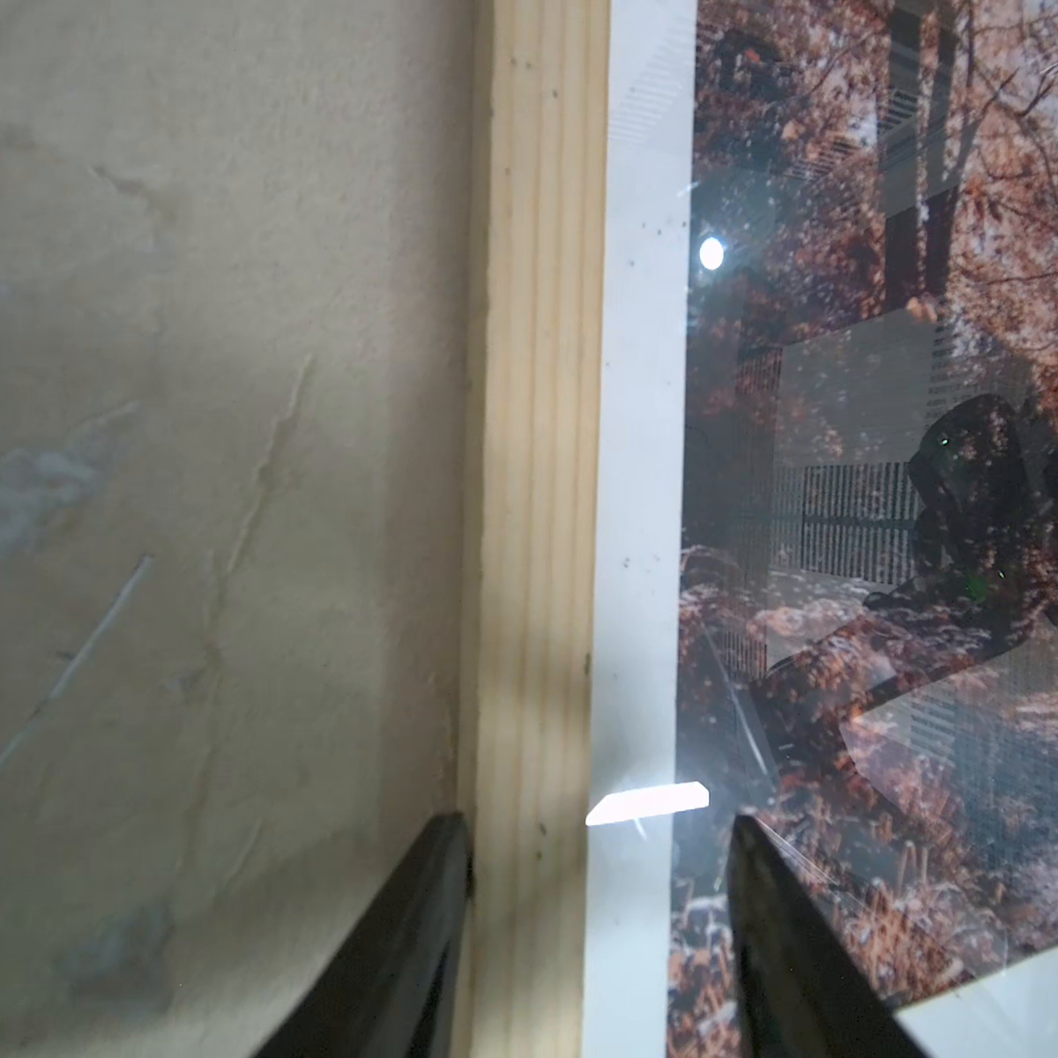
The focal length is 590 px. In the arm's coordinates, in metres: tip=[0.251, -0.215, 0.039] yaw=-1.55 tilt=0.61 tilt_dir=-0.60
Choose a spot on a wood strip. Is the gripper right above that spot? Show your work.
Wood strip: pixel (541, 41)
Where the gripper would land: (574, 830)
Offset right in the image ~ -0.006 m
Offset up in the image ~ 0.125 m
Image right, in the arm's axes = (cos(yaw), sin(yaw)) = (cos(-1.55), sin(-1.55)) = (0.021, -1.000)
Image up, in the arm's axes = (-sin(yaw), cos(yaw)) = (1.000, 0.021)
Move = offset right * image right + offset up * image up = -0.006 * (0.021, -1.000) + 0.125 * (1.000, 0.021) = (0.125, 0.009) m
Goal = tip + move = (0.251, -0.215) + (0.125, 0.009) = (0.376, -0.206) m
Length of the move = sqrt(0.125**2 + 0.009**2) = 0.125 m
Lined up (within 0.02 m)? 0.125 >= 0.02, so no
